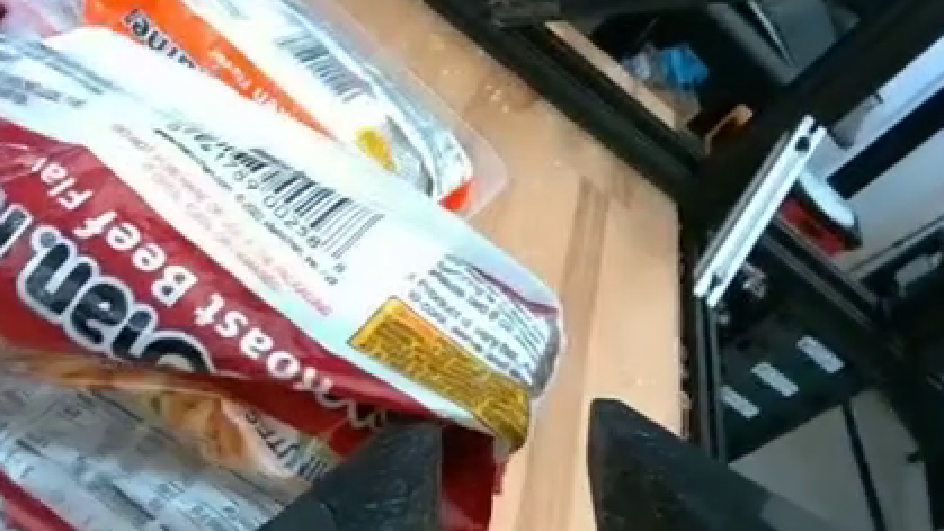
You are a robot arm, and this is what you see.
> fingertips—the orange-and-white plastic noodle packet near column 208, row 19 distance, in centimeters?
17.4 centimeters.
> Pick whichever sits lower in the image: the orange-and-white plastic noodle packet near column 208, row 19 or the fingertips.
The fingertips.
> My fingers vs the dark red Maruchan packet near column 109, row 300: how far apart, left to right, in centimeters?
6.0 centimeters left.
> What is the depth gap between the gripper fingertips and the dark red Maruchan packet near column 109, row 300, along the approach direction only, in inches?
0.2 inches.
